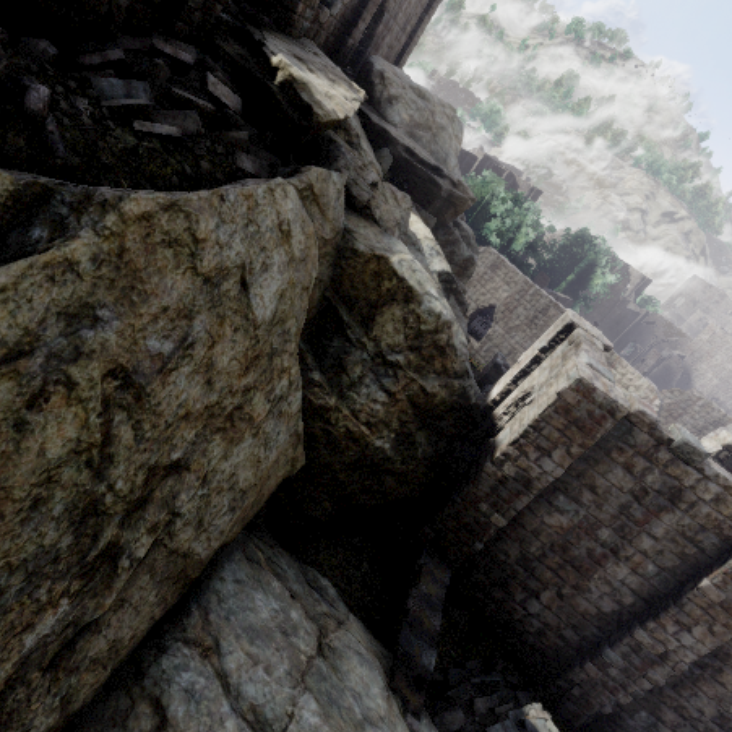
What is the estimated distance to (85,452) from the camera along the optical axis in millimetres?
5694

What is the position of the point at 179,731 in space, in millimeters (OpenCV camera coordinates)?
(-2596, 4988, 7495)

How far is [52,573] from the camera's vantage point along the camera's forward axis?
5859 mm

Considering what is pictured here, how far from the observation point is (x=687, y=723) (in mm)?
14088

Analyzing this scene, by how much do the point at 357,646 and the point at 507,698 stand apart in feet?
16.6

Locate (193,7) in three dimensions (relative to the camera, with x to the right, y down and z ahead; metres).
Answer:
(-3.46, -7.22, 9.68)

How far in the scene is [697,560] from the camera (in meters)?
12.6

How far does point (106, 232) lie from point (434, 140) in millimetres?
19192

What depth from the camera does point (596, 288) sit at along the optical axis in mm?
55275

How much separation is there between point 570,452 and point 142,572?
9.27 m

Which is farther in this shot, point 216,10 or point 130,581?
point 216,10

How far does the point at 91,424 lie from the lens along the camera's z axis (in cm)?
566

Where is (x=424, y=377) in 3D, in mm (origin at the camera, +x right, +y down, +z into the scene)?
(1357, 208, 12468)

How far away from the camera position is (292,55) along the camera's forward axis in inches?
480

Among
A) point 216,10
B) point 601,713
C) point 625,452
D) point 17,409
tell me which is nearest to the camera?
point 17,409

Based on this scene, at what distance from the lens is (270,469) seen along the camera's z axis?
376 inches

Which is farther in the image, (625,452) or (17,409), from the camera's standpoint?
(625,452)

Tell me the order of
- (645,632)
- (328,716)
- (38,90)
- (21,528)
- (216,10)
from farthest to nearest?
(645,632) > (216,10) > (328,716) > (38,90) > (21,528)

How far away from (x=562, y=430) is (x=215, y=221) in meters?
9.12

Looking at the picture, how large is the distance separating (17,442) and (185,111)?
248 inches

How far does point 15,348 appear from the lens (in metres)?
4.84

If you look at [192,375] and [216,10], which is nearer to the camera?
[192,375]

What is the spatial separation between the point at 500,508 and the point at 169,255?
33.9 ft
